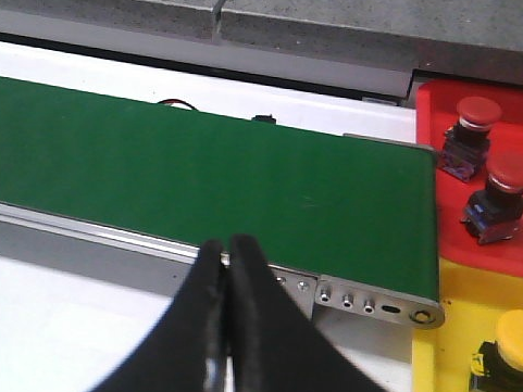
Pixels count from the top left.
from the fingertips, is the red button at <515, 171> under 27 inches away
Yes.
